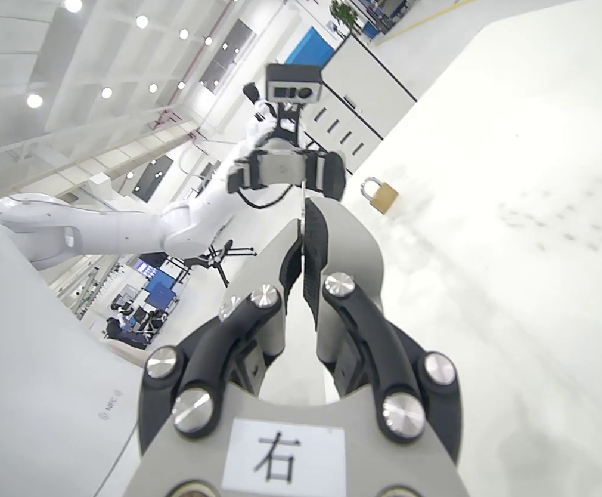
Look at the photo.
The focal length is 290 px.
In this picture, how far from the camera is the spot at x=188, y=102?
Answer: I'd estimate 541.8 cm.
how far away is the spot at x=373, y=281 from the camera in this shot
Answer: Around 10.0 cm.
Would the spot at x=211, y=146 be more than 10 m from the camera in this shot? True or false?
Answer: False
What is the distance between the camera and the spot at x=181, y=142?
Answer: It's roughly 537.3 cm from the lens.
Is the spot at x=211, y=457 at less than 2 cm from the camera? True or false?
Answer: False
